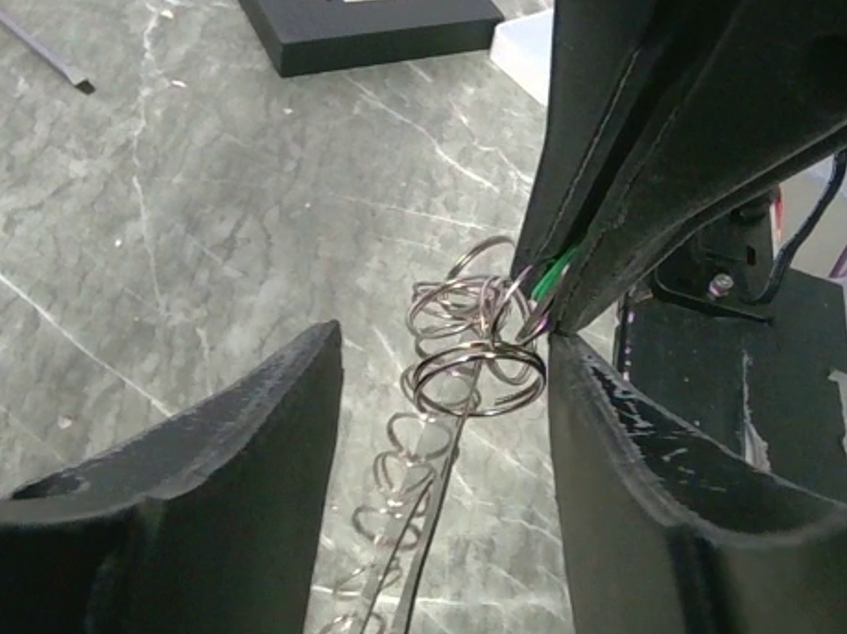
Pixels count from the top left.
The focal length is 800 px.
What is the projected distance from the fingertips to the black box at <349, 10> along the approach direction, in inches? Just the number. 14.4
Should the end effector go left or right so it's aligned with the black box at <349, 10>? left
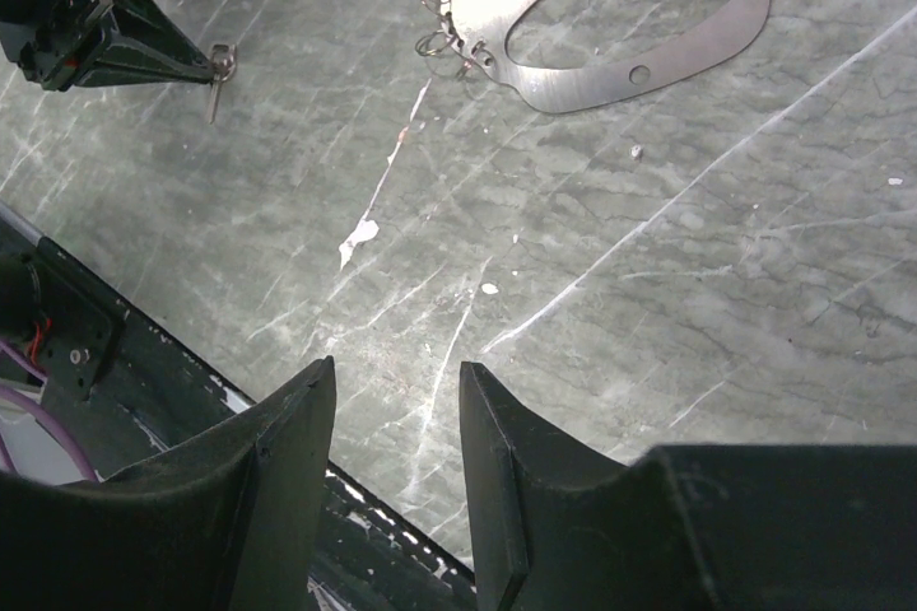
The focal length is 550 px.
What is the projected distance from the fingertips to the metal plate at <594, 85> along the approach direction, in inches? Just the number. 6.6
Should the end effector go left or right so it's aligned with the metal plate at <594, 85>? right
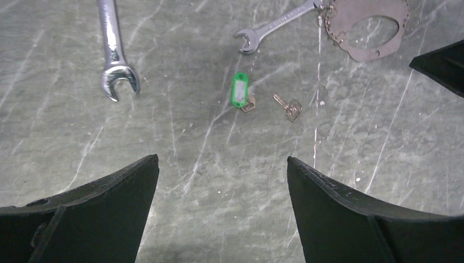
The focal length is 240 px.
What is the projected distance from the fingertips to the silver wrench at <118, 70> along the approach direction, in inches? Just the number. 6.4
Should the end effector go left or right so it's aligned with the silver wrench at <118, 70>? left
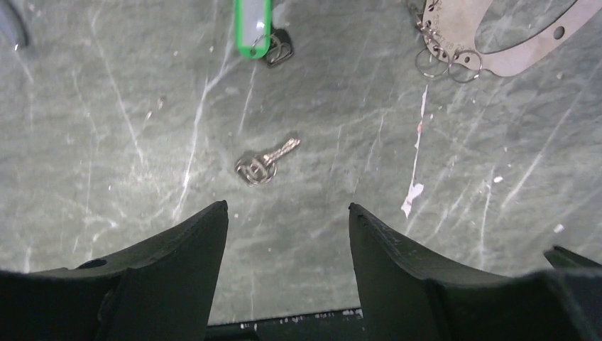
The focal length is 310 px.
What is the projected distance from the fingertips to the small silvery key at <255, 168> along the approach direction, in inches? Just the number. 2.7
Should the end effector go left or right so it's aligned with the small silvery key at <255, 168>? left
